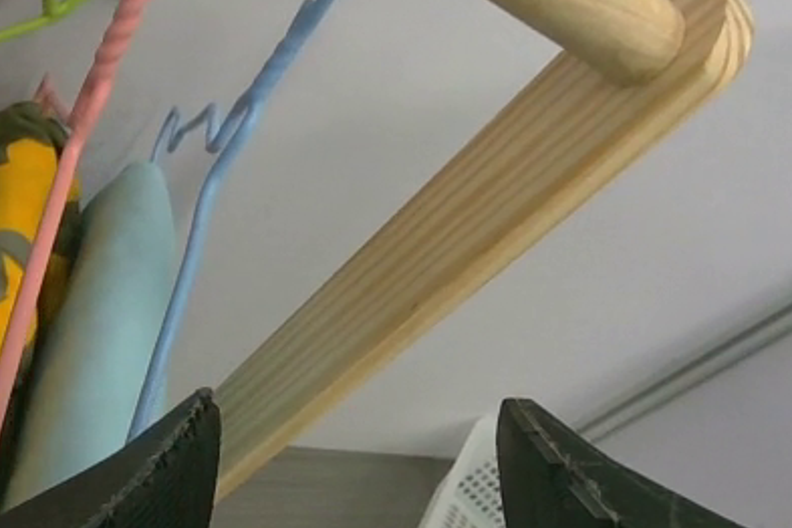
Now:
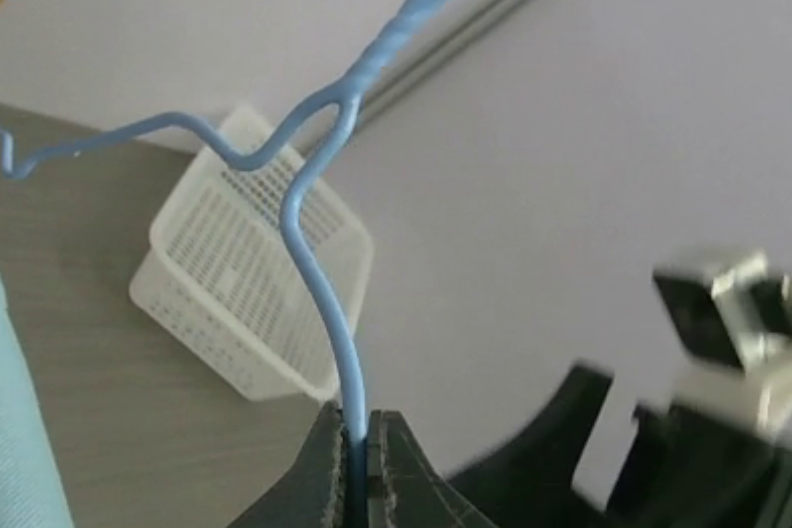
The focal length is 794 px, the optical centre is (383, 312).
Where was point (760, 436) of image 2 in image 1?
moved
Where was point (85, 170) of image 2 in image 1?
[310, 507]
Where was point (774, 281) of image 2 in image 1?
moved
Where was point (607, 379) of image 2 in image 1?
moved
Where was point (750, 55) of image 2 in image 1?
out of view
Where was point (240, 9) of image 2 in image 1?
[491, 338]
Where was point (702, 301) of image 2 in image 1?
moved
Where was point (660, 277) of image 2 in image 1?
moved
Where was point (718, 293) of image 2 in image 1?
moved
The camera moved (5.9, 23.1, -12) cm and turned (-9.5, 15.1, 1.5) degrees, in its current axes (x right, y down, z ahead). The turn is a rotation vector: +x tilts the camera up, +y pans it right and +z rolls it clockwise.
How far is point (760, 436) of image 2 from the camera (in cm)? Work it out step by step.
Match in image 1: it moved, so can't triangulate
Depth by eye ≈ 24.6 cm
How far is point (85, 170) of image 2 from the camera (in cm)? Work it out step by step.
Match in image 1: (310, 507)
Lens distortion: small
With the camera's turn undone = (310, 507) rotated by (9.5, -15.1, -1.5) degrees = (97, 383)
Disparity in y = 383 − 170 = 213 px
Pixels from centre = 383 − 312 = 71 px
Depth = (focal length × move down − pixels from centre × move ahead) ÷ disparity = (794 × 23.1 − 71 × (-12)) ÷ 213 = (18341.4 − (-852)) ÷ 213 = 19193.4 ÷ 213 = 90.1 cm
